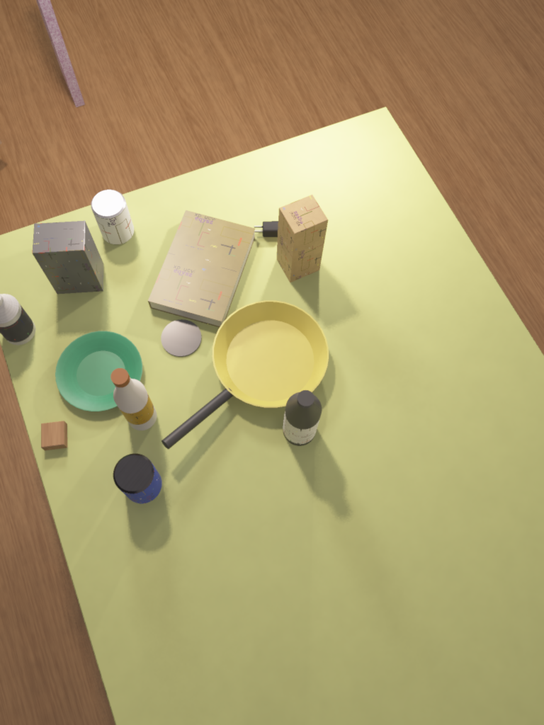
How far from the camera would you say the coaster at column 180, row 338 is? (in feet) 4.5
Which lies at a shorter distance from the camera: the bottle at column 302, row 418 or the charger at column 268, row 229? bottle
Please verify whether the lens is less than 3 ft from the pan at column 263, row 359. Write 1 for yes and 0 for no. 0
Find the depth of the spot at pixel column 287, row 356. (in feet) 4.5
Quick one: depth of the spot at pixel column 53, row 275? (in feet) 4.4
